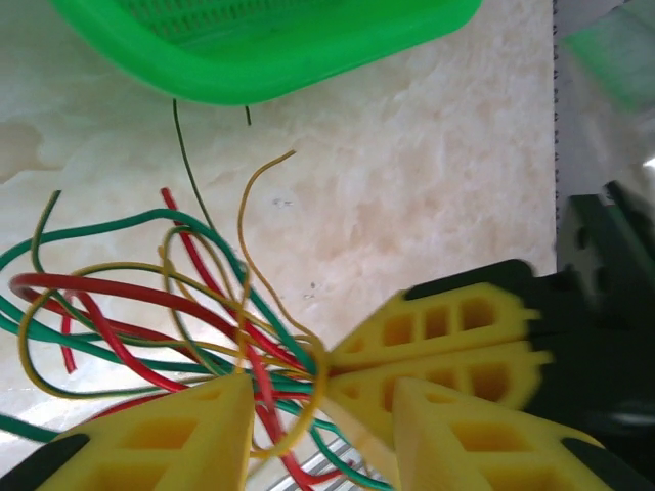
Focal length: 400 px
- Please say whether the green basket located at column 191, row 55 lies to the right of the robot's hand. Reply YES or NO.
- NO
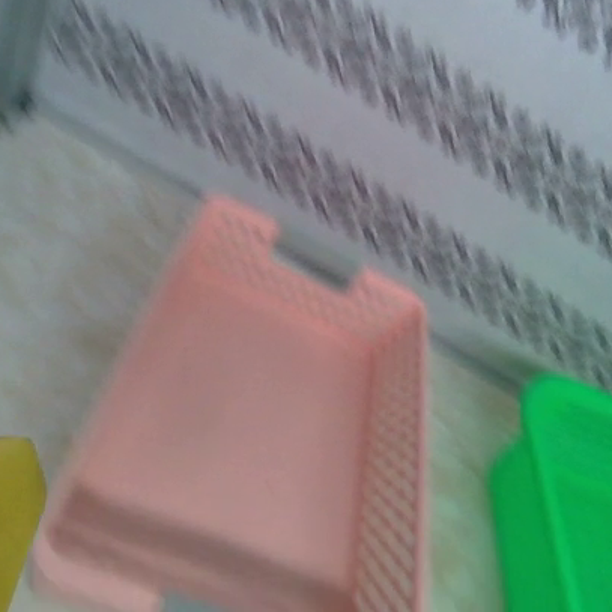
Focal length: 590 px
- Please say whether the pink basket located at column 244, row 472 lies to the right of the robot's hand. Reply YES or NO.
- NO
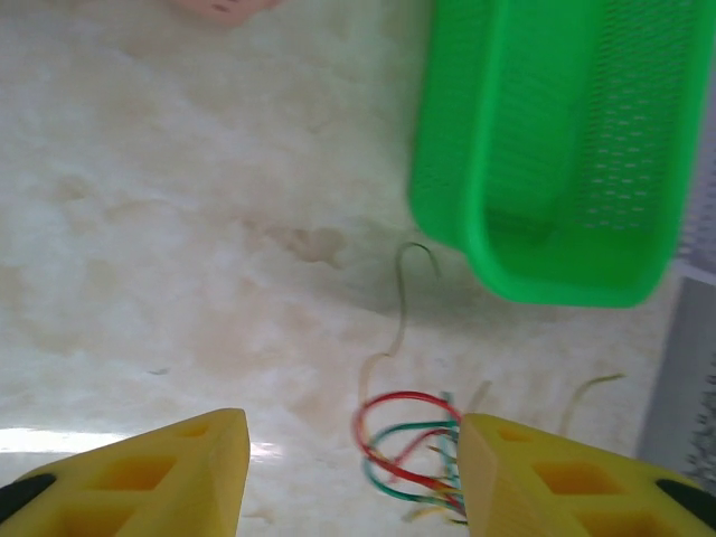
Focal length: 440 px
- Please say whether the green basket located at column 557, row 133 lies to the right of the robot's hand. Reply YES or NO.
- YES
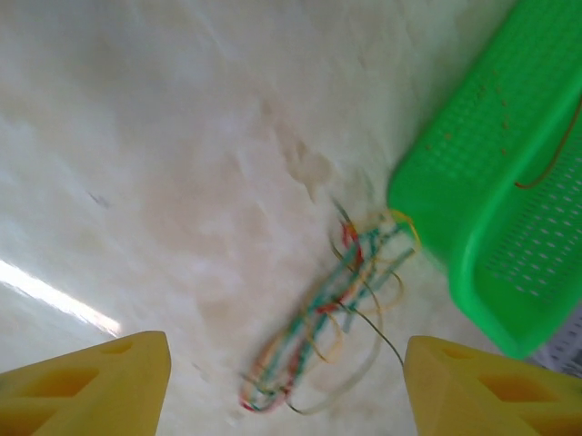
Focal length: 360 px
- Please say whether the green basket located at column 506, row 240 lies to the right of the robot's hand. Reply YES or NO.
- YES
